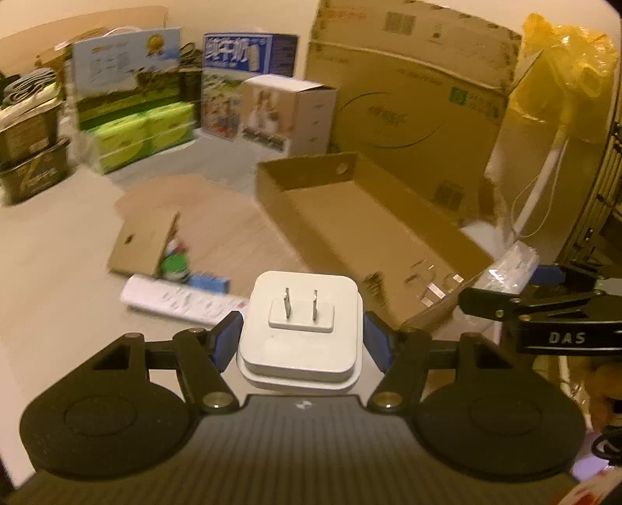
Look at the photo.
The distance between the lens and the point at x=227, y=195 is 48.2 cm.
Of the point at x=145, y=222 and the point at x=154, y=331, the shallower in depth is the point at x=154, y=331.
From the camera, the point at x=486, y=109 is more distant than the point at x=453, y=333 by 5.8 cm.
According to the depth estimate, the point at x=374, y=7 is 38.7 cm from the camera.
